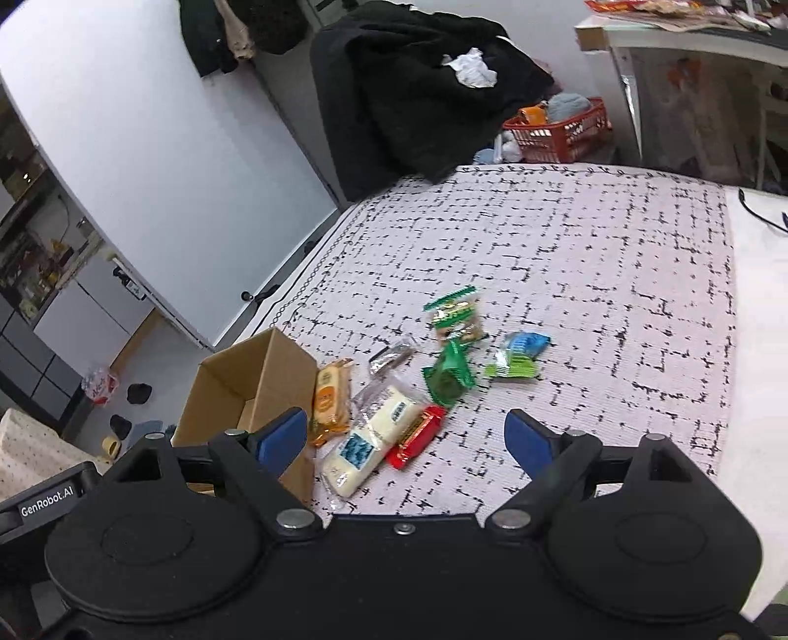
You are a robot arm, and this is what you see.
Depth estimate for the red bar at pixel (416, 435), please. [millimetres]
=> About 314 millimetres.
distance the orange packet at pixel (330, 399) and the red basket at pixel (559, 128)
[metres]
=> About 0.507 metres.
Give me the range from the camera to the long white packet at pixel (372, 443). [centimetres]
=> About 31.7 centimetres.
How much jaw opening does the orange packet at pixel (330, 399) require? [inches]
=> About 1.6 inches.
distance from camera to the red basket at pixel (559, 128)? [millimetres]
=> About 473 millimetres.
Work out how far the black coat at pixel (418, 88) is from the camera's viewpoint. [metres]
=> About 0.562 metres.
